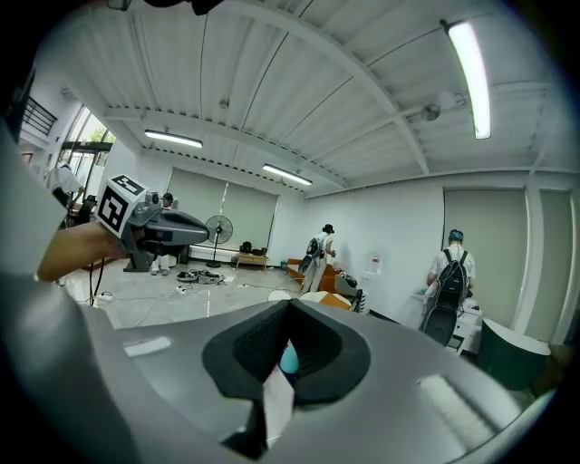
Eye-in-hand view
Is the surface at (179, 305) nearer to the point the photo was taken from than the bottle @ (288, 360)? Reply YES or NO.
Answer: NO.
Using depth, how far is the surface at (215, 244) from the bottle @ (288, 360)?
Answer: Roughly 4.12 m.
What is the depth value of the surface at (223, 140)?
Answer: 2.47 m or so.
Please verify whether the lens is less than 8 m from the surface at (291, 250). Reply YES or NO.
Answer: YES.
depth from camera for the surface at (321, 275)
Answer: It's about 2.89 m away.
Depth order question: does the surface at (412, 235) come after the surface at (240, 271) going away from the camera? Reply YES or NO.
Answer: NO.
